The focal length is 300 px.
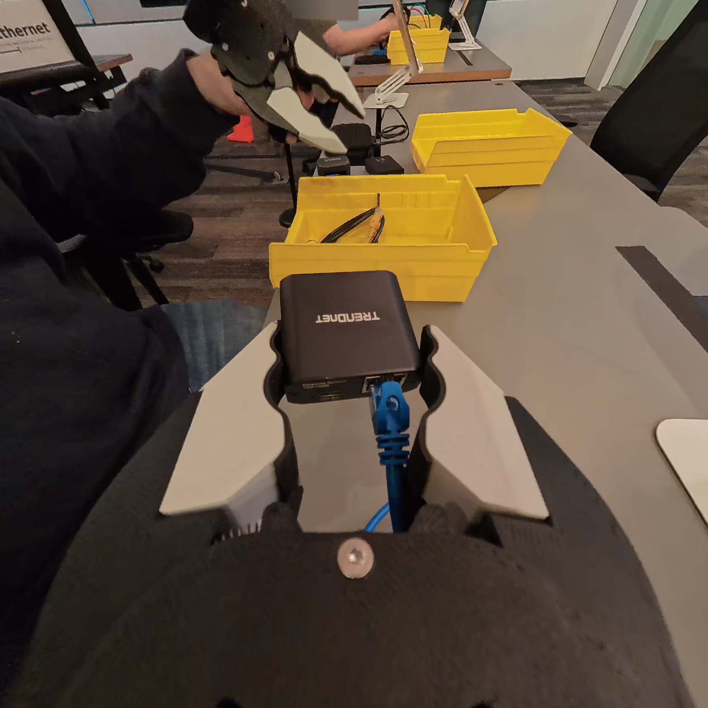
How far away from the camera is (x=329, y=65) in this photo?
0.31 metres

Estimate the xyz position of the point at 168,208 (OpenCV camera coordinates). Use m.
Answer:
(-1.393, -1.094, 2.229)

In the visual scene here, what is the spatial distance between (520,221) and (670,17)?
5170 millimetres

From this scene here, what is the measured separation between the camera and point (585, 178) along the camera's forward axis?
69.5cm

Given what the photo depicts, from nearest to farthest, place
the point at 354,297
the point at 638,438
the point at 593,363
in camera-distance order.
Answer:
1. the point at 354,297
2. the point at 638,438
3. the point at 593,363

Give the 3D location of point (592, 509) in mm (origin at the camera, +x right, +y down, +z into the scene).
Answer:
(49, 32, 61)

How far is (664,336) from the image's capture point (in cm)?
38.8

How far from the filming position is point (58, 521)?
0.24 m

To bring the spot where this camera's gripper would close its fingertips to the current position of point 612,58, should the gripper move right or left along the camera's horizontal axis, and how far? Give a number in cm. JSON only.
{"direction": "right", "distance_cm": 297.4}

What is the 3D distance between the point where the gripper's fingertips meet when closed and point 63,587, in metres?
0.13

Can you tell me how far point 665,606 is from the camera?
0.23m

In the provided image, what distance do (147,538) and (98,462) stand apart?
28.1cm

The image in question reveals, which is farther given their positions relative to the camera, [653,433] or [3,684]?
[653,433]

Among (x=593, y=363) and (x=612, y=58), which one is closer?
(x=593, y=363)

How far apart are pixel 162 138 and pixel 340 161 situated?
1.444 ft

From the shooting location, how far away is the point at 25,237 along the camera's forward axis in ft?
0.85

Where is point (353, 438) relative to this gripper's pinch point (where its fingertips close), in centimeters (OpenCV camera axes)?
(-0.1, 10.5, 16.7)

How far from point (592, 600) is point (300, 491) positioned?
0.27m

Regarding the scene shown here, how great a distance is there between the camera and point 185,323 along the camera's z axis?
0.43 meters

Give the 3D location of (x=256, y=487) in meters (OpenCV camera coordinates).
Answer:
(-0.021, 0.030, 0.066)

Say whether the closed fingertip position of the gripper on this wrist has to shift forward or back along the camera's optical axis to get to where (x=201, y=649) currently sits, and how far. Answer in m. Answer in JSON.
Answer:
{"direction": "back", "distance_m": 0.112}

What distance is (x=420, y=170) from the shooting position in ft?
2.31

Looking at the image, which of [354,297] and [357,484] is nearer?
[354,297]

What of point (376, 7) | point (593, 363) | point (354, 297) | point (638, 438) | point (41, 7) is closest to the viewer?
point (354, 297)

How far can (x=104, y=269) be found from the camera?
18.78 inches

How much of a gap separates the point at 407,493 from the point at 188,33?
17.659 ft

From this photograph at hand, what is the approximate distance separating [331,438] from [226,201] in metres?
2.49
